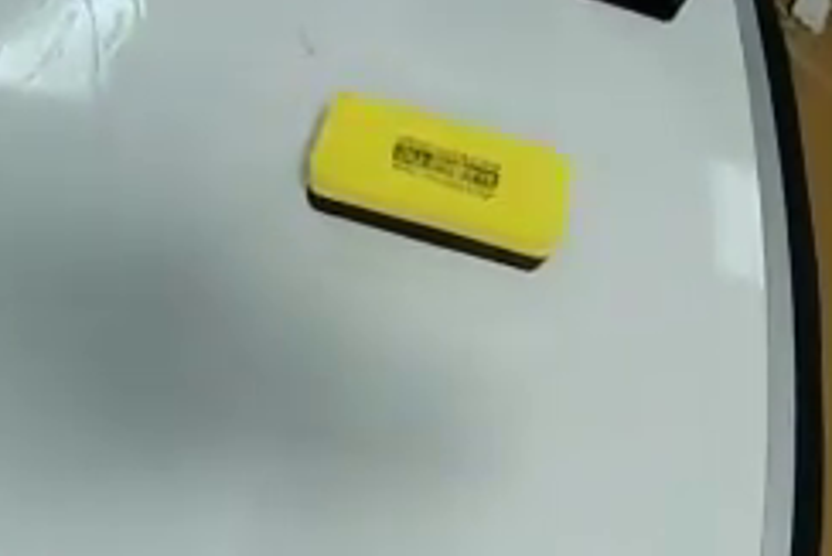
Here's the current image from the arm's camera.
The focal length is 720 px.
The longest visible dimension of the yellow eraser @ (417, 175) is 10.9 centimetres.
